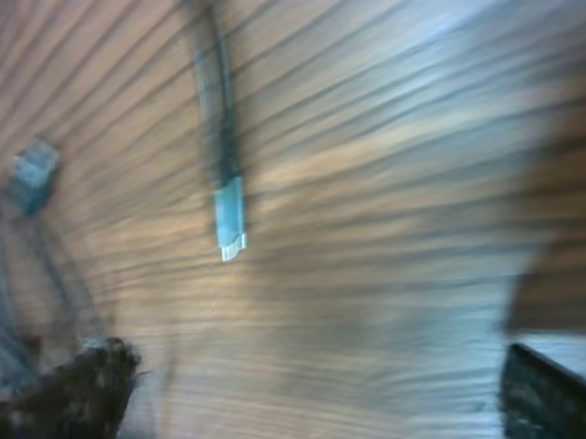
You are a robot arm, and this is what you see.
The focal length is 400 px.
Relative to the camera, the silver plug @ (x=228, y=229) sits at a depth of 14.1cm.
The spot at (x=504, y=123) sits 8.4cm from the camera.
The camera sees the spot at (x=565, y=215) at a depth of 8.4cm.
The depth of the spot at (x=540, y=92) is 7.9cm.
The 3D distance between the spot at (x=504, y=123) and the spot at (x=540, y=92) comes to 0.9cm.
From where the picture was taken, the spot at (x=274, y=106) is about 11.4cm away.
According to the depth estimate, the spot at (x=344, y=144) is 10.6cm from the camera.
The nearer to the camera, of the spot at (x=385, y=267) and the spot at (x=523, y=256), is the spot at (x=523, y=256).
